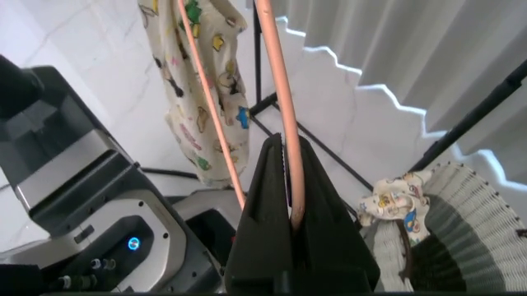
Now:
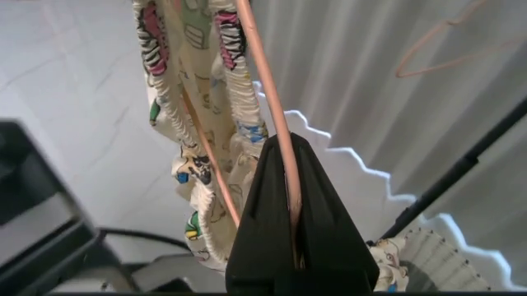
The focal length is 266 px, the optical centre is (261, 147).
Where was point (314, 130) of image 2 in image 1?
[344, 67]
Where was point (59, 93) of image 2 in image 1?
[90, 45]
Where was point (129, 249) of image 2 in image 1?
[168, 184]
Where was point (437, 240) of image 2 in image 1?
[467, 173]
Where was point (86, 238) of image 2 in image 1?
[124, 165]
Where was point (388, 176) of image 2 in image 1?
[423, 113]
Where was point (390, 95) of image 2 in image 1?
[431, 20]
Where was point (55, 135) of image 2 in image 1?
[93, 86]
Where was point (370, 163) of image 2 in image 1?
[405, 100]
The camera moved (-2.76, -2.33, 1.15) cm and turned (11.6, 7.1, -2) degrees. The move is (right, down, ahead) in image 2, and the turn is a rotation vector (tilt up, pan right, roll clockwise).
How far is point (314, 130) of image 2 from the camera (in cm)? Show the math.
Match in image 1: (344, 67)
Lens distortion: small
With the camera's turn undone = (344, 67) rotated by (-11.6, -7.1, 2) degrees = (308, 127)
Shift in x = 308 - 314 = -6 px, too small to triangulate
Estimated depth ≈ 161.5 cm
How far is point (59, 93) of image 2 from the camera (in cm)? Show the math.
Match in image 1: (90, 45)
Lens distortion: small
With the camera's turn undone = (90, 45) rotated by (-11.6, -7.1, 2) degrees = (55, 90)
Shift in x = 55 - 59 = -4 px, too small to triangulate
Estimated depth ≈ 152.0 cm
